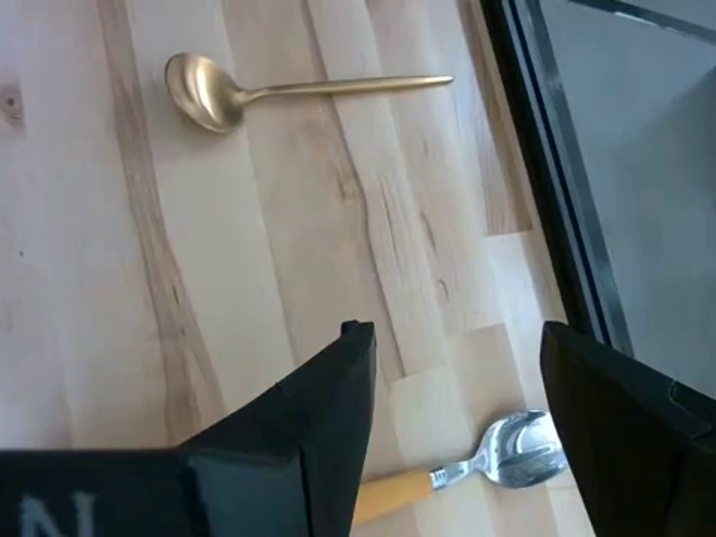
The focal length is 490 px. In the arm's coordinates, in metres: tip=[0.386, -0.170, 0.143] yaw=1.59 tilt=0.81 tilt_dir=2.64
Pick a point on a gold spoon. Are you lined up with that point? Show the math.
Gold spoon: pixel (203, 90)
Spot straight below the gripper: (303, 387)
Gap right in the picture ~ -0.064 m
Gap up in the picture ~ 0.130 m
Picture right, in the arm's axes = (cos(yaw), sin(yaw)) = (cos(1.59), sin(1.59)) = (-0.019, 1.000)
Picture up, in the arm's axes = (-sin(yaw), cos(yaw)) = (-1.000, -0.019)
Move = gap right * picture right + gap up * picture up = -0.064 * (-0.019, 1.000) + 0.130 * (-1.000, -0.019) = (-0.129, -0.066) m
Goal = tip + move = (0.386, -0.170) + (-0.129, -0.066) = (0.257, -0.236) m
Length of the move = sqrt((-0.129)**2 + (-0.066)**2) = 0.145 m
Lined up (within 0.02 m)? 0.145 >= 0.02, so no
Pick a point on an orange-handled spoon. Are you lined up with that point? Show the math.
Orange-handled spoon: pixel (504, 455)
Spot straight below the gripper: (303, 387)
Gap right in the picture ~ 0.111 m
Gap up in the picture ~ -0.033 m
Picture right, in the arm's axes = (cos(yaw), sin(yaw)) = (cos(1.59), sin(1.59)) = (-0.019, 1.000)
Picture up, in the arm's axes = (-sin(yaw), cos(yaw)) = (-1.000, -0.019)
Move = gap right * picture right + gap up * picture up = 0.111 * (-0.019, 1.000) + (-0.033) * (-1.000, -0.019) = (0.031, 0.112) m
Goal = tip + move = (0.386, -0.170) + (0.031, 0.112) = (0.417, -0.058) m
Length of the move = sqrt(0.031**2 + 0.112**2) = 0.116 m
Lined up (within 0.02 m)? 0.116 >= 0.02, so no
